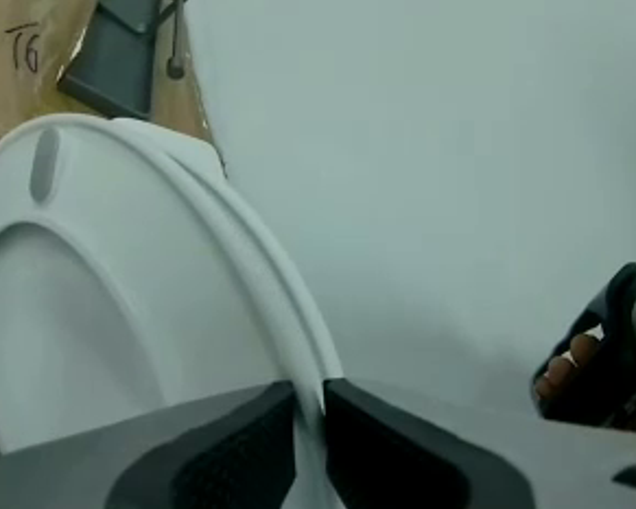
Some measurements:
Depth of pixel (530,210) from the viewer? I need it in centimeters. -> 29.2
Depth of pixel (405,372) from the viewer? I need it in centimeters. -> 33.7
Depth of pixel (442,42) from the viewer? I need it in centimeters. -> 31.2
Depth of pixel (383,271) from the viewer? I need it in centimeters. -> 34.5
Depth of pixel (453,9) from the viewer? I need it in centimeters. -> 30.4
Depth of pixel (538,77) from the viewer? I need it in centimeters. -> 28.0
